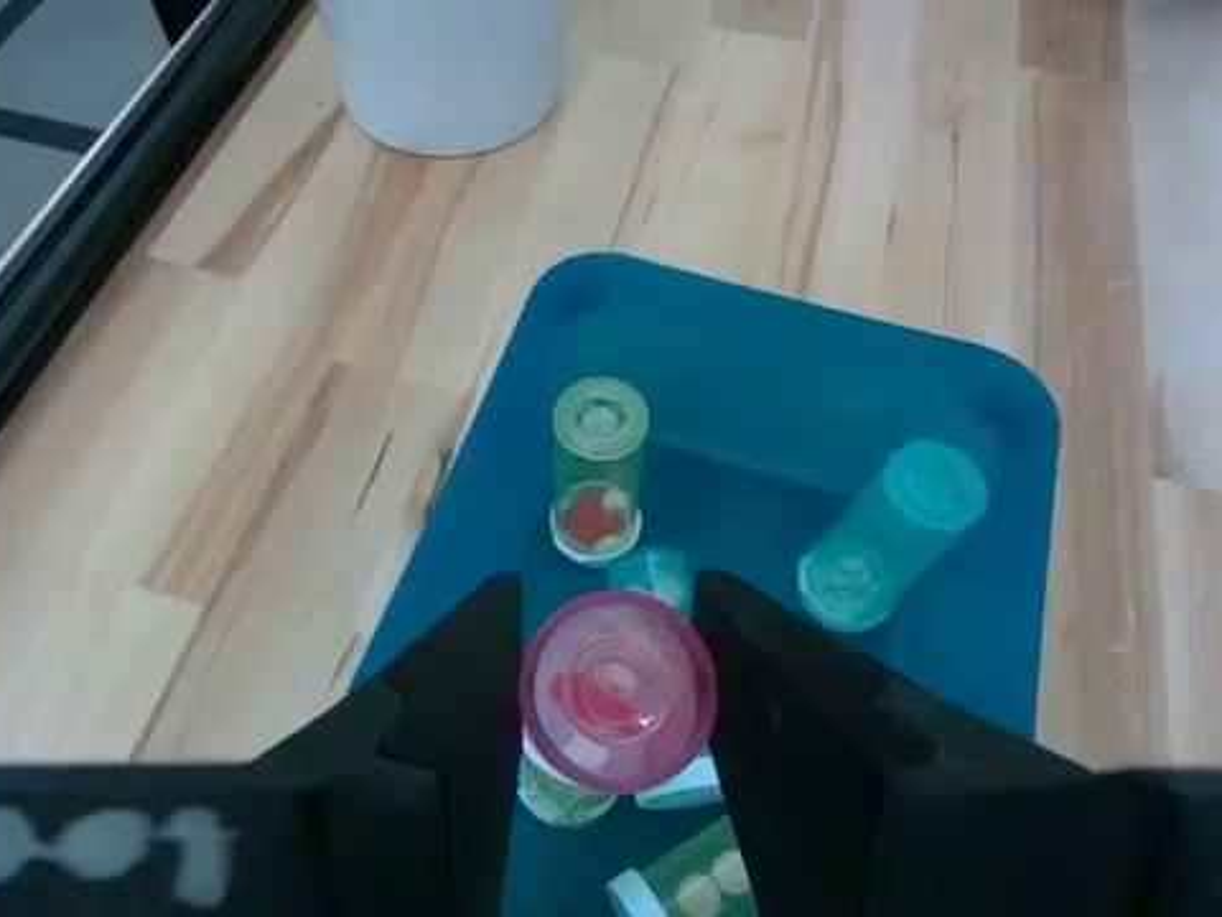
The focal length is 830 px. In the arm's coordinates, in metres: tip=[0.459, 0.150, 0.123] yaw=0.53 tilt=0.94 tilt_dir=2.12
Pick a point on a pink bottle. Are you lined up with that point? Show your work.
Pink bottle: at (619, 689)
Spot straight below the gripper: (620, 610)
Offset right in the image ≈ -0.001 m
Offset up in the image ≈ -0.013 m
Image right, in the arm's axes = (cos(yaw), sin(yaw)) = (cos(0.53), sin(0.53)) = (0.863, 0.506)
Image up, in the arm's axes = (-sin(yaw), cos(yaw)) = (-0.506, 0.863)
Move = offset right × image right + offset up × image up = -0.001 × (0.863, 0.506) + (-0.013) × (-0.506, 0.863) = (0.006, -0.012) m
Goal = tip + move = (0.459, 0.150) + (0.006, -0.012) = (0.465, 0.138) m
Length of the move = √(0.006² + (-0.012)²) = 0.013 m
Lined up (within 0.02 m)? 0.013 < 0.02, so yes
